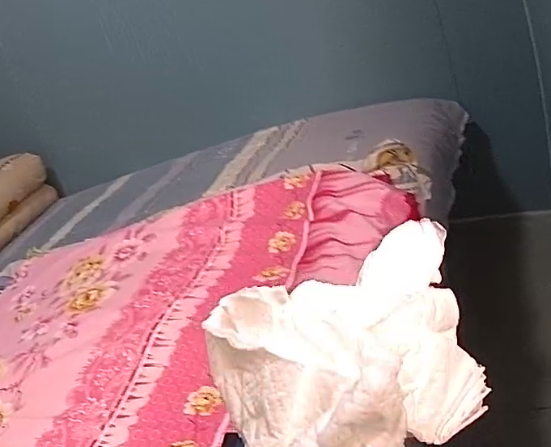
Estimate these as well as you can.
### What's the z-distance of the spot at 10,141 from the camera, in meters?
2.257

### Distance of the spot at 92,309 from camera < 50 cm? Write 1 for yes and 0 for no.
0

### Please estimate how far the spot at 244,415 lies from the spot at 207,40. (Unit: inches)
69.6

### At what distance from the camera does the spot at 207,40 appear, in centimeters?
170.2

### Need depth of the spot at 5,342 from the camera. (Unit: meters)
0.950

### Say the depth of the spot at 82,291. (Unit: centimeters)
100.1

